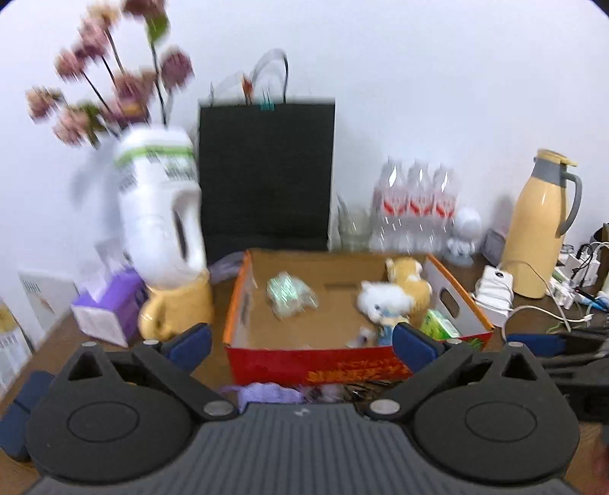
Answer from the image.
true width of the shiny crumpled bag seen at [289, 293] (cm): 6.3
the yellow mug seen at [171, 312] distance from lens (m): 0.360
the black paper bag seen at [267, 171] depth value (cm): 49.4
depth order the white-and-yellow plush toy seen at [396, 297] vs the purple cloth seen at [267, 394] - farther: white-and-yellow plush toy
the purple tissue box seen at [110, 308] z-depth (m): 0.316
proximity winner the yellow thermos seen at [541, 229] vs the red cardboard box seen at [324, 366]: red cardboard box
